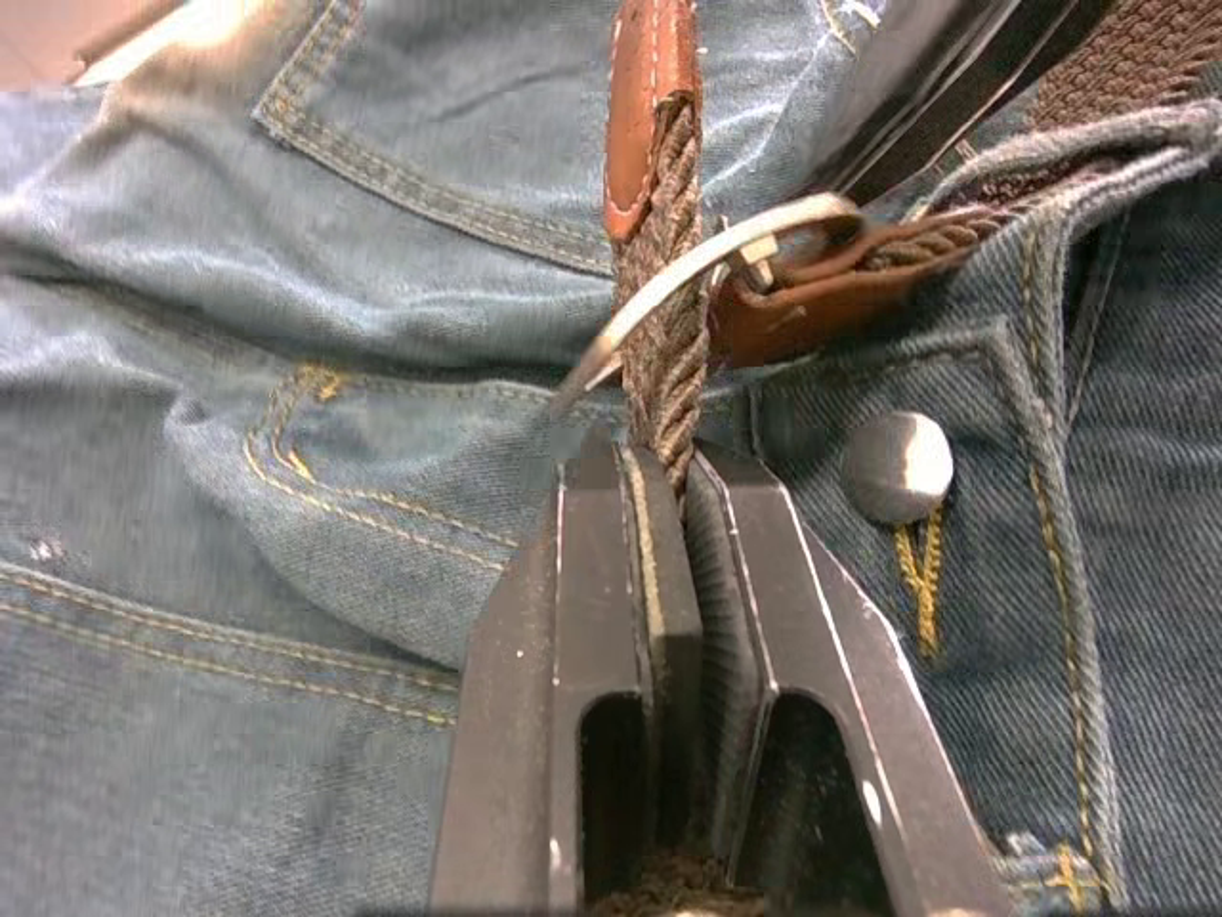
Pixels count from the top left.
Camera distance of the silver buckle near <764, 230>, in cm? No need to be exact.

9 centimeters

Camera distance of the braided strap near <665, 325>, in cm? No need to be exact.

9 centimeters

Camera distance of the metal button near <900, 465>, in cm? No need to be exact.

9 centimeters

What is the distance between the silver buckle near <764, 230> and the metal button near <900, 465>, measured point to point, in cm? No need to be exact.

3 centimeters

